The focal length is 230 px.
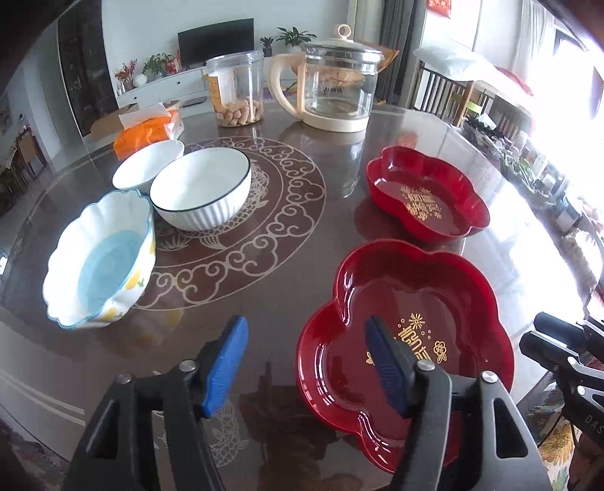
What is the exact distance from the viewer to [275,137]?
0.373 m

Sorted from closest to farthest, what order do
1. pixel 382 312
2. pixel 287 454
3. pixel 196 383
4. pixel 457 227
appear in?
pixel 196 383, pixel 287 454, pixel 382 312, pixel 457 227

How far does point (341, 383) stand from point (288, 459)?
7.6 cm

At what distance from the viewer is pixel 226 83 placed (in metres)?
0.324

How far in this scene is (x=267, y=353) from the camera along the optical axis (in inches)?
6.96

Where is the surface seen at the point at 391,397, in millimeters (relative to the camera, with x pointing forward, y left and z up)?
(71, -32, -51)

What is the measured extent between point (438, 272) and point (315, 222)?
14.1cm

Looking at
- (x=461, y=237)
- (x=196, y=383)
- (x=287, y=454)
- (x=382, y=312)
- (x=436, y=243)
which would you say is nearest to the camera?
(x=196, y=383)

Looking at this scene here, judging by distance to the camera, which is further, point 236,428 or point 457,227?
point 457,227

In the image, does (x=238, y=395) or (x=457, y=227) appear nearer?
(x=238, y=395)

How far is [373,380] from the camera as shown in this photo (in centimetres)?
15.3

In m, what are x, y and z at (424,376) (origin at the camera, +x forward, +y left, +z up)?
(0.066, -0.041, -0.040)

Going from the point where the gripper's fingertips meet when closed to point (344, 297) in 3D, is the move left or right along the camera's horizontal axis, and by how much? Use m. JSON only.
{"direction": "right", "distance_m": 0.029}

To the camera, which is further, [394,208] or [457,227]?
[457,227]

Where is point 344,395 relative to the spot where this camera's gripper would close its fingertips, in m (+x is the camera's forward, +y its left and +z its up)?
(0.016, -0.029, -0.063)

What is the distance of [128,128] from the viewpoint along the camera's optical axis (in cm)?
32.2

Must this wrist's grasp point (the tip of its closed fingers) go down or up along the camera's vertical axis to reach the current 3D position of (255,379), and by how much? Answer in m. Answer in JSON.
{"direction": "down", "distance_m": 0.060}

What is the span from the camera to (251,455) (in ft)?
0.416

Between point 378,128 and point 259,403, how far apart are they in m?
0.516

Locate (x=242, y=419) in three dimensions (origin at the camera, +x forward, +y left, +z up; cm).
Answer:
(14.4, 4.9, -12.3)

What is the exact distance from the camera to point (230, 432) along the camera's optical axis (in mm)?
137

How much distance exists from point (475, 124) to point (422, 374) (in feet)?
3.110

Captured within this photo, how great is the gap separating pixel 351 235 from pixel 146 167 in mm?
307

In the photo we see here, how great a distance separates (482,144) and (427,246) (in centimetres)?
73.4

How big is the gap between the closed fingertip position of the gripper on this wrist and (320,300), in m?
0.076

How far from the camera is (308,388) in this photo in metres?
0.125

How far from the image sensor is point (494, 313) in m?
0.149
